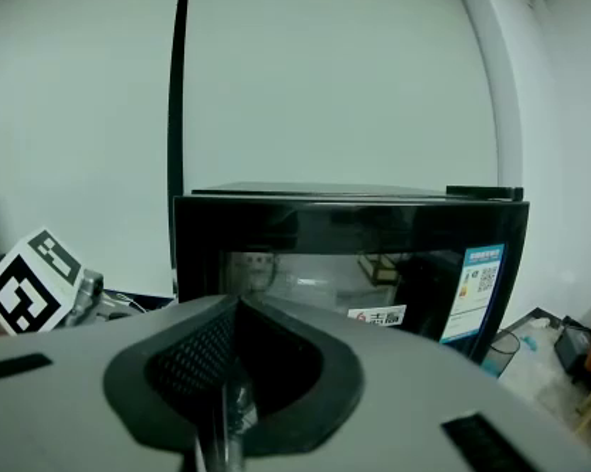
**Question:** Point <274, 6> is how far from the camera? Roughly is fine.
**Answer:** The depth is 0.61 meters.

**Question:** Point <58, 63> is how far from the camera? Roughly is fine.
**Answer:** The depth is 0.39 meters.

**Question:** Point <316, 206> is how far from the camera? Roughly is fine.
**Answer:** The depth is 0.17 meters.

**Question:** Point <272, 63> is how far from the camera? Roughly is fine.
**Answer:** The depth is 0.70 meters.

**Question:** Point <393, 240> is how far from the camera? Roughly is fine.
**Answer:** The depth is 0.19 meters.

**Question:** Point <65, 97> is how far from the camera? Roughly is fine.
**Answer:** The depth is 0.47 meters.

